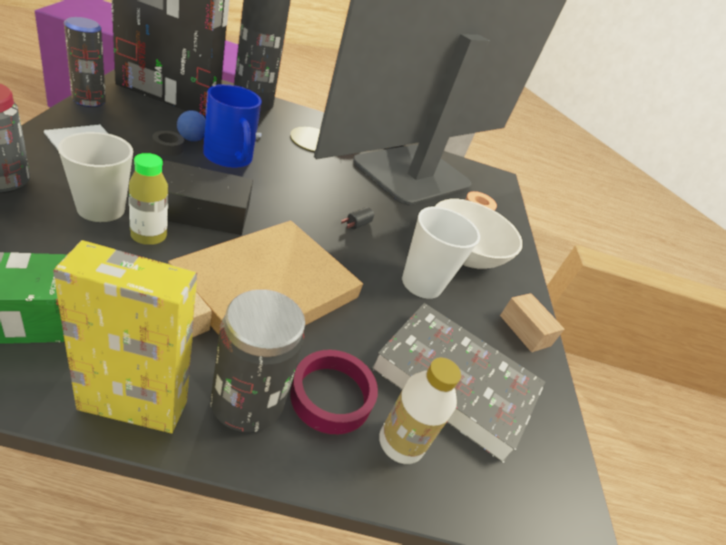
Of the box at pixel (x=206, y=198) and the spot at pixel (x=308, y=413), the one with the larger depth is the box at pixel (x=206, y=198).
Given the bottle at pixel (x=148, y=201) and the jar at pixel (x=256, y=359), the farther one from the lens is the bottle.
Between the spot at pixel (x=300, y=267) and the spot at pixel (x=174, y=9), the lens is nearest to the spot at pixel (x=300, y=267).
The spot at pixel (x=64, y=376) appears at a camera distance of 49 cm.
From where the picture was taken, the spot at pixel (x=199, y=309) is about 55 cm away.
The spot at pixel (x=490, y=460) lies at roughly 55 cm from the camera.
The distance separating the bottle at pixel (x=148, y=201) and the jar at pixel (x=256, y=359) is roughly 30 cm.
